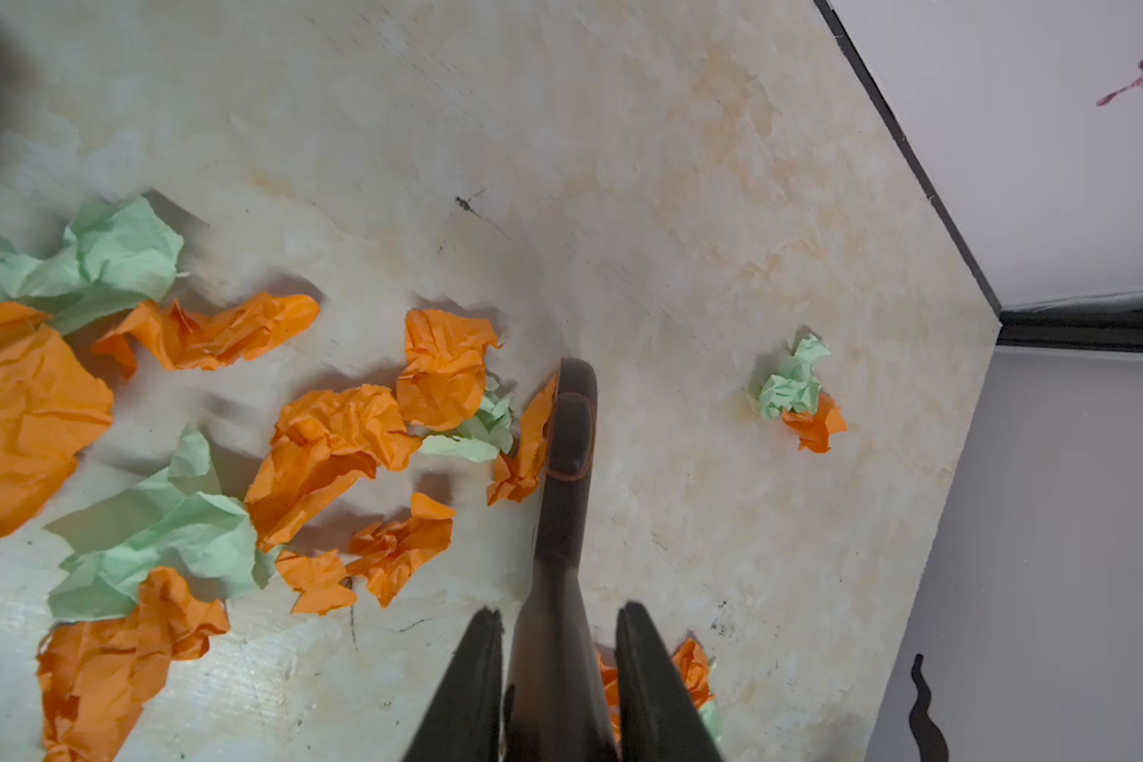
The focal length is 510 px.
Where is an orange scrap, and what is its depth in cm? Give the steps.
Position in the image: (102, 672)
Edge pixels: (53, 631), (142, 709)
Size in pixels = √((142 − 53)² + (709 − 631)²) = 118 px
Actual size ≈ 4.1 cm
Distance = focal length × actual size ÷ size in pixels = 510 × 4.1 ÷ 118 = 17.7 cm
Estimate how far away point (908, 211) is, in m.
0.461
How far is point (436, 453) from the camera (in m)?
0.254
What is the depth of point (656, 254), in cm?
31.8
